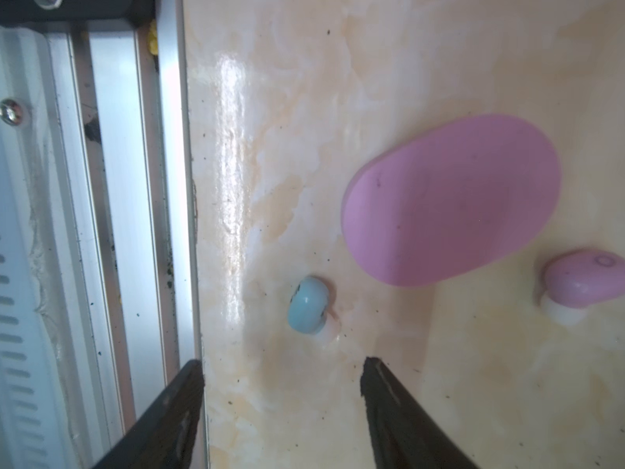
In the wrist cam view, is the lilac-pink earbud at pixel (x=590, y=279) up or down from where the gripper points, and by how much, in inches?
up: 1.3
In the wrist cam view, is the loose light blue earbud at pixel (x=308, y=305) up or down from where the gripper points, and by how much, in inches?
up: 0.6
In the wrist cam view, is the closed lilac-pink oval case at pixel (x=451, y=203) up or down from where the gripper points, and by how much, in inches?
up: 2.3
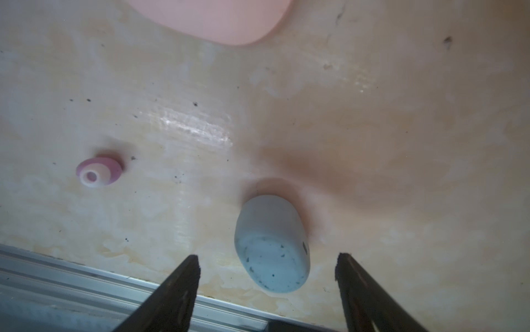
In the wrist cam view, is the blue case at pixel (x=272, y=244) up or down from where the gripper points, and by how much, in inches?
up: 0.3
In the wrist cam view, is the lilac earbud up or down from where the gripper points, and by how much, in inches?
up: 1.5
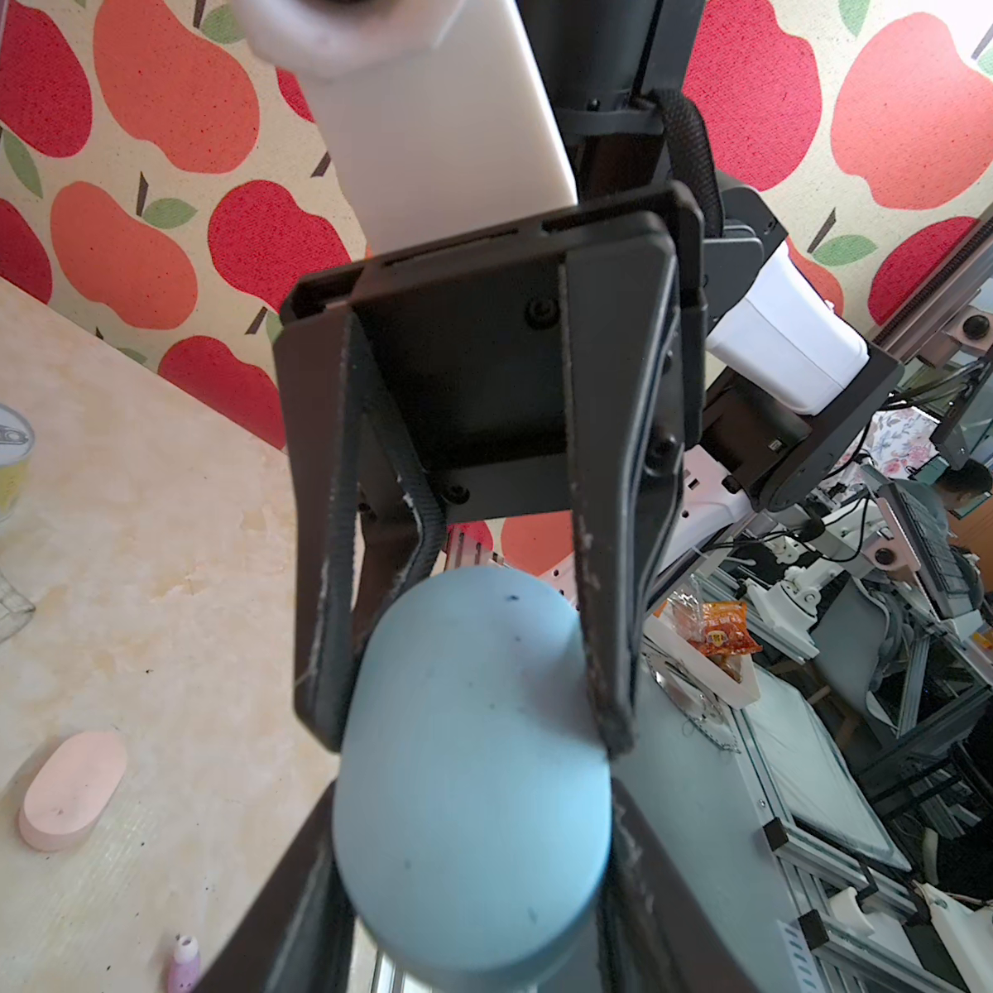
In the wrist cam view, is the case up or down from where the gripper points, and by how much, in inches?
up: 0.9
